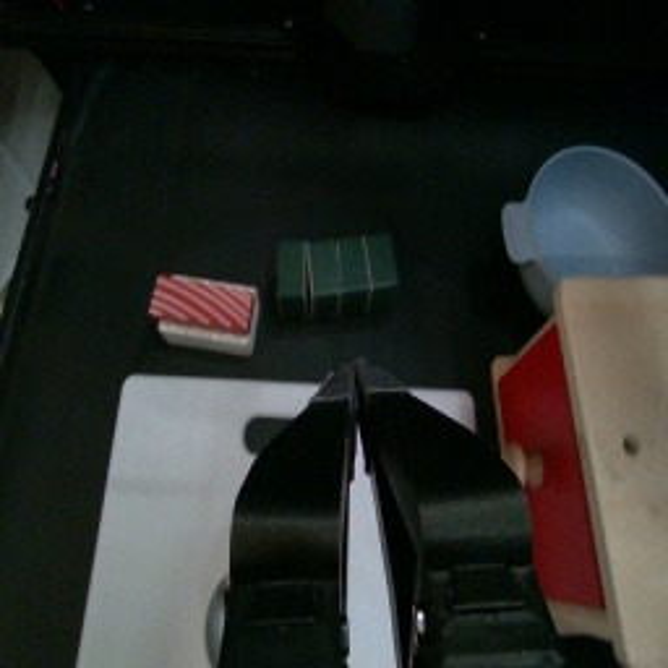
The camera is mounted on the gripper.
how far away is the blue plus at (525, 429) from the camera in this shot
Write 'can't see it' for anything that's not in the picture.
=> can't see it
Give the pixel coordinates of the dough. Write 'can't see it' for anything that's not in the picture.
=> can't see it
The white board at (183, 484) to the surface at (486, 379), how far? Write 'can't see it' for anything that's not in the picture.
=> ~24.8 cm
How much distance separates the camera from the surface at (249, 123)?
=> The surface at (249, 123) sits about 41.4 cm away.
